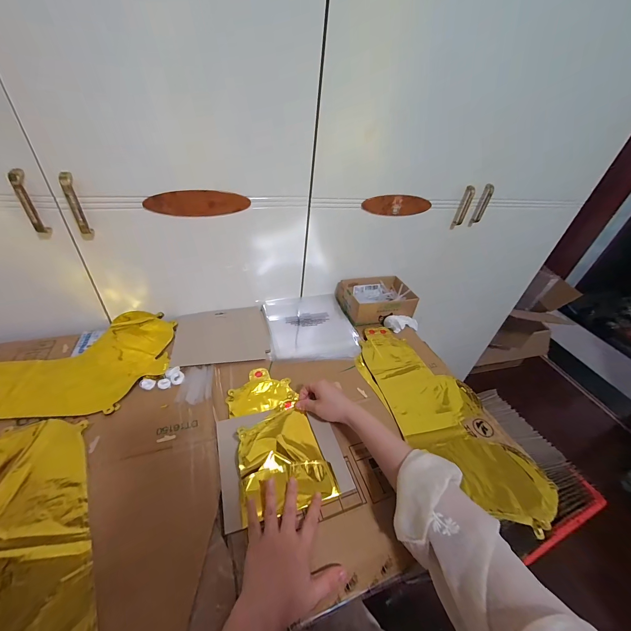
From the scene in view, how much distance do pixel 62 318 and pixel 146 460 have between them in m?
0.41

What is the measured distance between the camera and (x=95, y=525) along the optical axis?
1.196ft

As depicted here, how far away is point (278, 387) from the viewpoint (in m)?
0.56

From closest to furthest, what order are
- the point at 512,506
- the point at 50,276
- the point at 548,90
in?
the point at 512,506 < the point at 50,276 < the point at 548,90

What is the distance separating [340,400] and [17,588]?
44.4 centimetres

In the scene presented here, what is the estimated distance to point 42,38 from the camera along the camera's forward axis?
1.542 feet

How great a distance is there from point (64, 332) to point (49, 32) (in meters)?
0.55

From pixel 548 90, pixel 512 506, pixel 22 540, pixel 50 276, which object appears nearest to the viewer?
pixel 22 540

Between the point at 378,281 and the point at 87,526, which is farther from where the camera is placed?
the point at 378,281

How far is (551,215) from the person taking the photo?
88.5 cm

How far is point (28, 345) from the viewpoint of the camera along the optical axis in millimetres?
589

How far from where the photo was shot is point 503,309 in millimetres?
1250

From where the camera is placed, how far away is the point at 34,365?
54.6 cm

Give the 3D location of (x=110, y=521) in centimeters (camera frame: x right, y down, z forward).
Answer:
(-26.8, 27.0, 36.8)

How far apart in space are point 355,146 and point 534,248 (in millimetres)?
824

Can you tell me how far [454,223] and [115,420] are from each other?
921mm

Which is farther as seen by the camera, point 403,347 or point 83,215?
point 403,347

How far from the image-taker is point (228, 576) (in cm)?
34.8

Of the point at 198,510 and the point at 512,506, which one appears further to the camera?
the point at 512,506

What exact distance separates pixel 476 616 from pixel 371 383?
1.185 feet

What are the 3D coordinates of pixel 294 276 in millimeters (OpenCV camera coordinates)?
(-58, -105, 758)

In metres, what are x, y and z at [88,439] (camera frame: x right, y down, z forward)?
(-0.359, 0.196, 0.446)

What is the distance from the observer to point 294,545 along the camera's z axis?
14.32 inches
